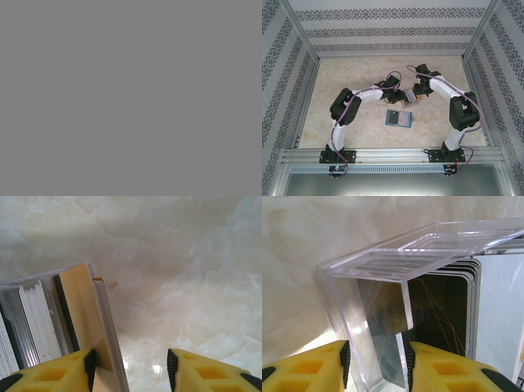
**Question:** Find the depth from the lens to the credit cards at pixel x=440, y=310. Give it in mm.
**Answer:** Depth: 78 millimetres.

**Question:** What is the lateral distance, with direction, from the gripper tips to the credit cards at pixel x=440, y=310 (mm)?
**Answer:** Roughly 27 millimetres right for the credit cards at pixel x=440, y=310.

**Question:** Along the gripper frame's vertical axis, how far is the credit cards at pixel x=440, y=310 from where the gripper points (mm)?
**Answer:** I'd say 27 millimetres up.

